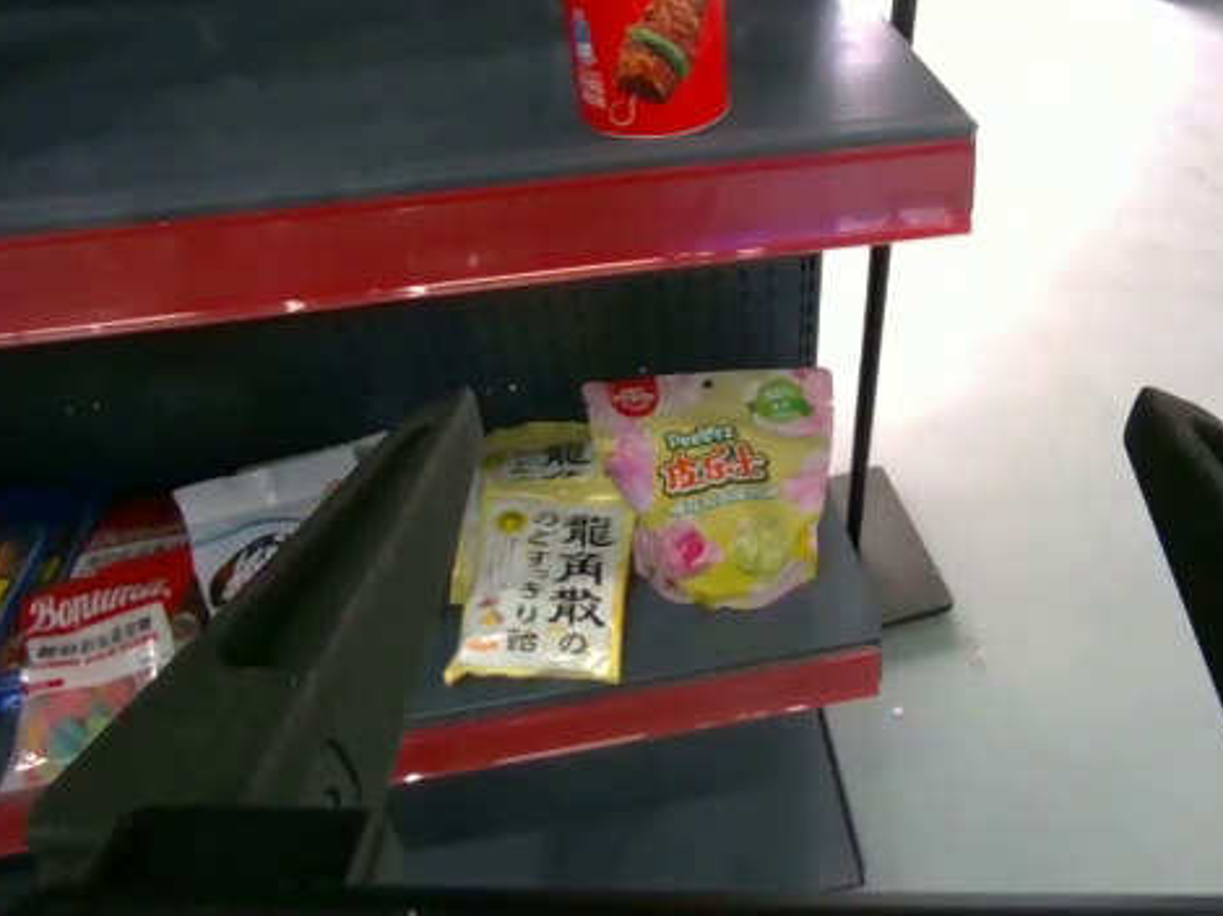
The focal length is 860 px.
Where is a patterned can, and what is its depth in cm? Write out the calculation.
Position in the image: (646, 22)
Opposite edges: (573, 58), (727, 58)
Span in pixels = 727 − 573 = 154 px
Actual span ≈ 6.3 cm
Distance from the camera = focal length × actual span ÷ span in pixels = 860 × 6.3 ÷ 154 = 35.2 cm
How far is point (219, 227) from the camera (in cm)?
32.8
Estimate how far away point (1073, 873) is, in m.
1.093
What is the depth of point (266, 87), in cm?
42.0
